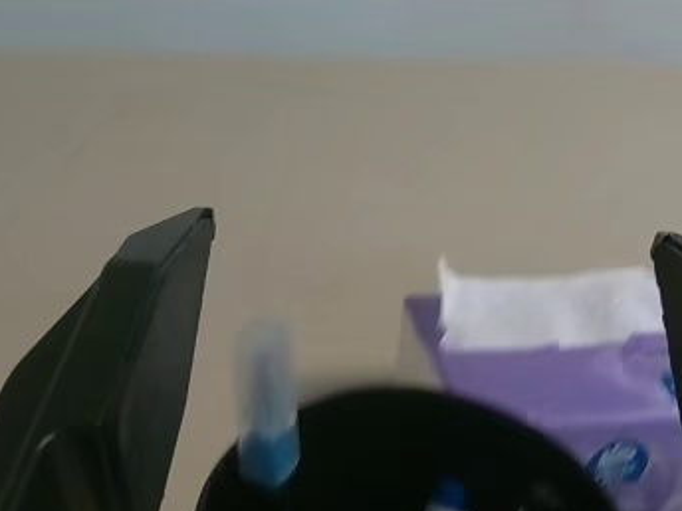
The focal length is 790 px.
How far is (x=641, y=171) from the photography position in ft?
2.014

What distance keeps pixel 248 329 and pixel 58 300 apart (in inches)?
3.98

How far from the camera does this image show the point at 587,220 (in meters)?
0.527

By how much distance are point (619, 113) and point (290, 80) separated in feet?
1.081

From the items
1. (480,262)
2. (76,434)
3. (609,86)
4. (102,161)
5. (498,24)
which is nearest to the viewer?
(76,434)

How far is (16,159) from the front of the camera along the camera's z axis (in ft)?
1.864

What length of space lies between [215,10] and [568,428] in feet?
2.704

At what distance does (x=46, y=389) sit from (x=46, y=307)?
0.342 m

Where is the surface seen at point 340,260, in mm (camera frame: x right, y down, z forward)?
(0, 3, 461)

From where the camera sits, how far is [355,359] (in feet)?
1.234

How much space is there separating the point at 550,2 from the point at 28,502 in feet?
3.495

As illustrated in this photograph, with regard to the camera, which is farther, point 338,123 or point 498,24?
point 498,24

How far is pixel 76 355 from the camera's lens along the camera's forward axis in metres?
0.086

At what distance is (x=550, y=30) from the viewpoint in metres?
1.044

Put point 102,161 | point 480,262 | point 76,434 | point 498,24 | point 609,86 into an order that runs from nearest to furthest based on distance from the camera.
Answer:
1. point 76,434
2. point 480,262
3. point 102,161
4. point 609,86
5. point 498,24

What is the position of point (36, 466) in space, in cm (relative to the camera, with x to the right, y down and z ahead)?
(-2.8, 1.9, 7.3)

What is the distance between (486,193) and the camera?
56.2cm

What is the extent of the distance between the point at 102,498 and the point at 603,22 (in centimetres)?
110.1

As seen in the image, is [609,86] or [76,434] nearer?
[76,434]

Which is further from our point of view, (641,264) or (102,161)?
(102,161)

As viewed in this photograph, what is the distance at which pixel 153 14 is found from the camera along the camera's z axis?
95.3 cm

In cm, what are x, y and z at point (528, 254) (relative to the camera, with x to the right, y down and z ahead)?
(11.7, -0.1, 48.3)

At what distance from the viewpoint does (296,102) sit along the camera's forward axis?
72.6cm
